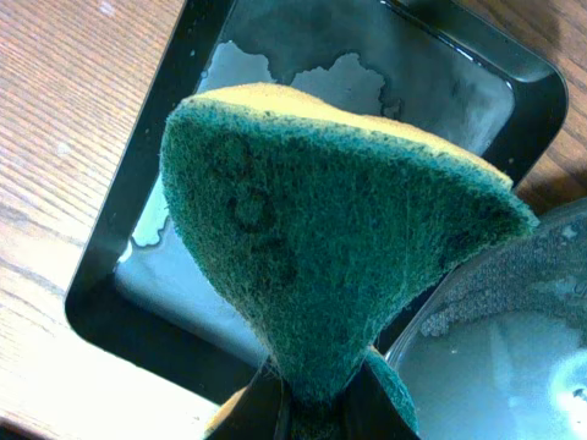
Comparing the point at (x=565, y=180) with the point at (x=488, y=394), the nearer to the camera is the point at (x=565, y=180).
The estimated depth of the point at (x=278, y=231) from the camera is 0.066 meters.
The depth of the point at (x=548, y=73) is 0.184 meters.
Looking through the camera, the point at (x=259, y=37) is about 0.228 meters away.
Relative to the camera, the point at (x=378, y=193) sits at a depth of 0.062 meters.
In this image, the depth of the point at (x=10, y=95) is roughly 0.255 meters.
